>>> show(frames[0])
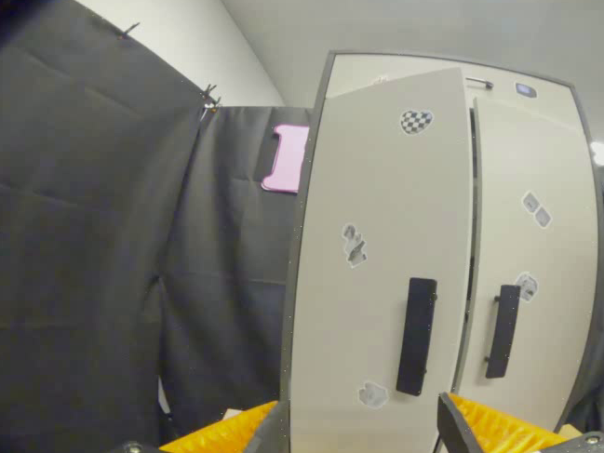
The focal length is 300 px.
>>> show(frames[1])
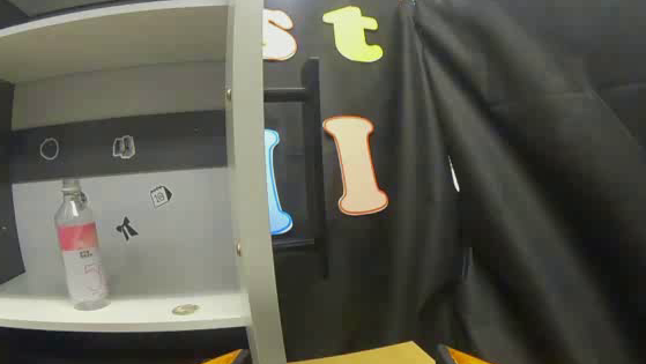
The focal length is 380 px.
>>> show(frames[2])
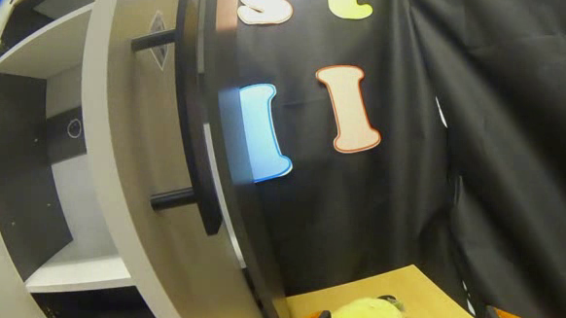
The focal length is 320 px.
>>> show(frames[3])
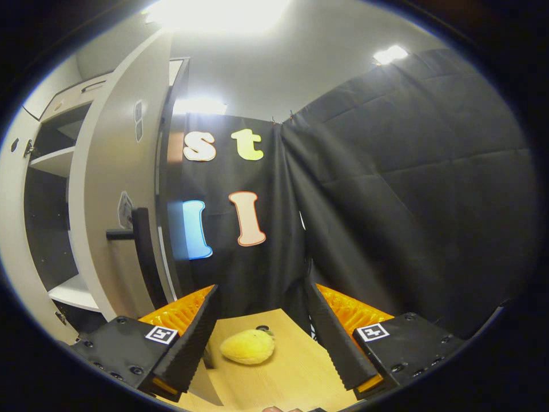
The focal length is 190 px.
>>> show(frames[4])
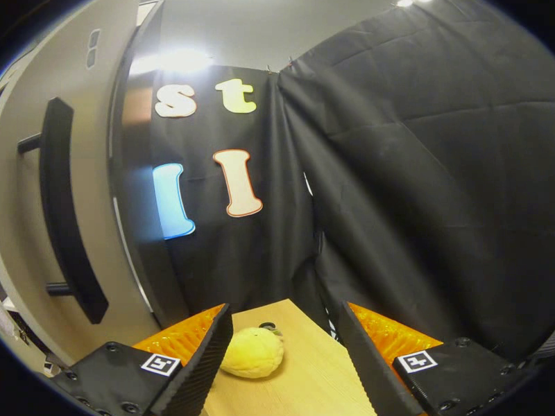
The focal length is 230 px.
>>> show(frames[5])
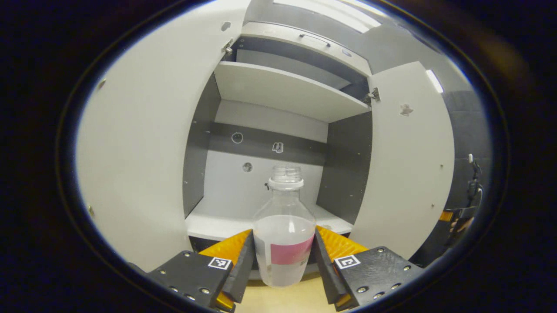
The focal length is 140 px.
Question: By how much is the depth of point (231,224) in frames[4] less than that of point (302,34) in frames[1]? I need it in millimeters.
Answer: 244

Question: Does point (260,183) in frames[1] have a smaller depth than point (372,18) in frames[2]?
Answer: Yes

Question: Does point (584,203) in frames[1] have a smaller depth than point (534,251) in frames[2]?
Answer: No

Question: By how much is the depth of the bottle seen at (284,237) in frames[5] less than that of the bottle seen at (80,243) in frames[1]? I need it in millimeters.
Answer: 292

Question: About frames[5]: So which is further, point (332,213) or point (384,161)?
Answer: point (332,213)

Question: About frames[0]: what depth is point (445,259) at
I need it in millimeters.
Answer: 312

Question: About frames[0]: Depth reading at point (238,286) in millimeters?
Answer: 874

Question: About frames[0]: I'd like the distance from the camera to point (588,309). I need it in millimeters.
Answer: 253

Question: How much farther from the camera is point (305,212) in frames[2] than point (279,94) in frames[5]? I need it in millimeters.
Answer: 416

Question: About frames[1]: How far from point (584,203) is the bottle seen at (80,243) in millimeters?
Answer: 925

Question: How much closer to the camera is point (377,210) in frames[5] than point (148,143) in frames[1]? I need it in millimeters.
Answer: 367

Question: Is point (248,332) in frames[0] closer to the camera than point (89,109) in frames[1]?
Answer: No

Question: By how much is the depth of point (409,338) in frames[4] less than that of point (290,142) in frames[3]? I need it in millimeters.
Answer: 1046

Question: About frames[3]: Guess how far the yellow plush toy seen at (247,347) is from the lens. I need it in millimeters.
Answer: 384

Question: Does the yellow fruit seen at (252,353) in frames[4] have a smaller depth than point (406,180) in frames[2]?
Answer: Yes

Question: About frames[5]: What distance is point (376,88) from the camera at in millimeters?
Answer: 341

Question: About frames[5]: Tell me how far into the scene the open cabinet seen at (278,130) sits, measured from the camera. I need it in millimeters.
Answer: 567

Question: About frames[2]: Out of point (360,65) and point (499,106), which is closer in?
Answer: point (499,106)

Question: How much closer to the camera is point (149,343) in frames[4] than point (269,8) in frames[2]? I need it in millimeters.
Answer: 832

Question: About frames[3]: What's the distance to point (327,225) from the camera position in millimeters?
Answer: 851

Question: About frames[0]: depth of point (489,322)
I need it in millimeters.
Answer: 277

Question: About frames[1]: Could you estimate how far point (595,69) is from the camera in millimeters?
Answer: 626

